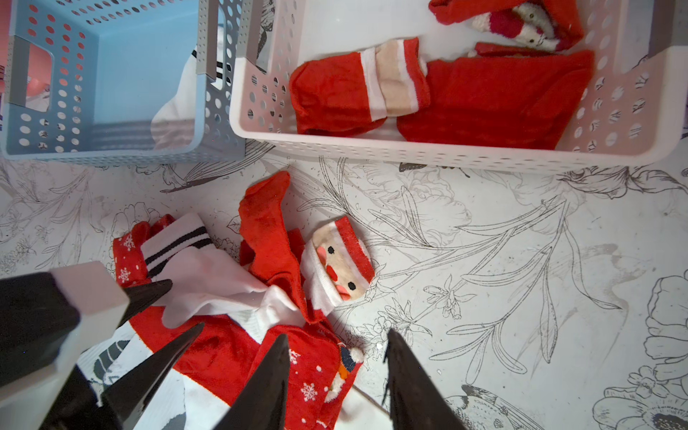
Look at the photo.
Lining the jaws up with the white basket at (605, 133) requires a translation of nineteen centimetres right and six centimetres up.
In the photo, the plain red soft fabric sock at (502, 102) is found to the right of the gripper.
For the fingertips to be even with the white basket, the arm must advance eleven centimetres.
